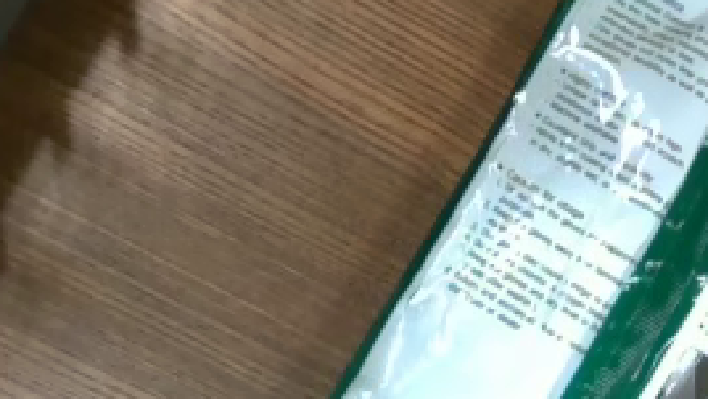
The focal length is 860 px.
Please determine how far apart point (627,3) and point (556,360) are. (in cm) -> 10.4 centimetres.
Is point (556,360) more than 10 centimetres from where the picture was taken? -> Yes.
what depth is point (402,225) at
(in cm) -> 25.6 centimetres.
